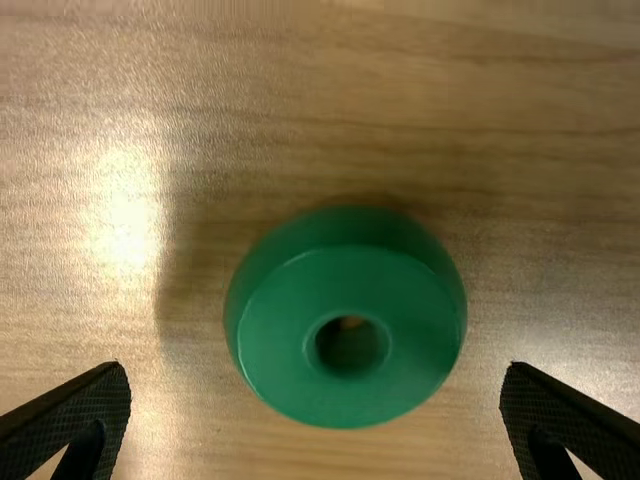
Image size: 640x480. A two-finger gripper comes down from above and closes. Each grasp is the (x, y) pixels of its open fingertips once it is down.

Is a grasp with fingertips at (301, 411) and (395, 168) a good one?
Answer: Yes

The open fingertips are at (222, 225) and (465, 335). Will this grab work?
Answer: Yes

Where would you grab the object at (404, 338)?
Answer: [[191, 329], [496, 278]]

